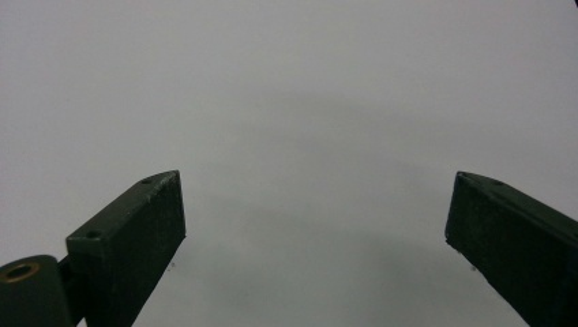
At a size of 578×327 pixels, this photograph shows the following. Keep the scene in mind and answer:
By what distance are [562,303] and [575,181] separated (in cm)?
10.9

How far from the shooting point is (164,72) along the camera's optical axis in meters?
0.172

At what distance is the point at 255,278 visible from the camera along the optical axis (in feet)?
0.372

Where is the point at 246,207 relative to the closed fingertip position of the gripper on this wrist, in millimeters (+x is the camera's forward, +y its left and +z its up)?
(16, 27, -13)

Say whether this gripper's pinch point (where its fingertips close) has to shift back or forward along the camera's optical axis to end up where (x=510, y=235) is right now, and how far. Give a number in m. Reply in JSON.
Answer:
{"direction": "back", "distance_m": 0.042}

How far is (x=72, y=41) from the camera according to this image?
0.186m

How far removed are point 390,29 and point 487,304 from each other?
164mm

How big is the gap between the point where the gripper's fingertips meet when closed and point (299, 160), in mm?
30

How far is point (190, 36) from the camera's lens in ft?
0.621

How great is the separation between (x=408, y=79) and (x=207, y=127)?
11.5 centimetres

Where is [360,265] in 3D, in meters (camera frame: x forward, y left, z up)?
(0.116, -0.028, -0.040)

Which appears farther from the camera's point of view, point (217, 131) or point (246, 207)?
point (217, 131)

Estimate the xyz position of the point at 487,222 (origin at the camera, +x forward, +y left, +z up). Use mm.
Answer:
(77, -52, -16)

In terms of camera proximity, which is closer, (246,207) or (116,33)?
(246,207)

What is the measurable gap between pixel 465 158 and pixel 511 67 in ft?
0.263

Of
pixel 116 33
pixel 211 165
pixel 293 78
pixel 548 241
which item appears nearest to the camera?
pixel 548 241

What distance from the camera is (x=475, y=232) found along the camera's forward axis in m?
0.081

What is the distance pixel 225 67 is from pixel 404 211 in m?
0.125

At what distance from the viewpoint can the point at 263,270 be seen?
115mm

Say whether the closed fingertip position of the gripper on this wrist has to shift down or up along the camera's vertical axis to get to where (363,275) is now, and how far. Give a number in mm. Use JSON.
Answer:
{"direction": "down", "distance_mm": 37}

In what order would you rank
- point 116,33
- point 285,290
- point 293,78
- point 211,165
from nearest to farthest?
point 285,290
point 211,165
point 293,78
point 116,33

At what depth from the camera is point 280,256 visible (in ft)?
0.386

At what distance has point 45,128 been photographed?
15.0cm

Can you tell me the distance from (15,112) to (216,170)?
0.116 meters

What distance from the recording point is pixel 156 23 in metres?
0.196

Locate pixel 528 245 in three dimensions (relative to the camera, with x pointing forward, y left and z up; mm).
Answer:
(65, -53, -18)

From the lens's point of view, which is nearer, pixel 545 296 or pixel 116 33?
pixel 545 296
